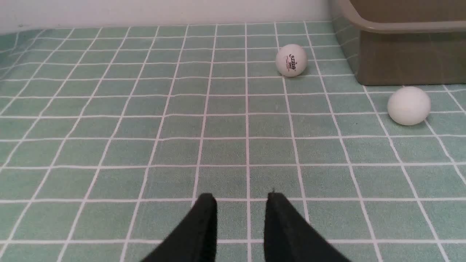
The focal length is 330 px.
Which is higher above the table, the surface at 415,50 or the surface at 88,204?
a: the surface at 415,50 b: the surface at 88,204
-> a: the surface at 415,50
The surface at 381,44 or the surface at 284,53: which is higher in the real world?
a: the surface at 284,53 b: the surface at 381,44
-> b: the surface at 381,44
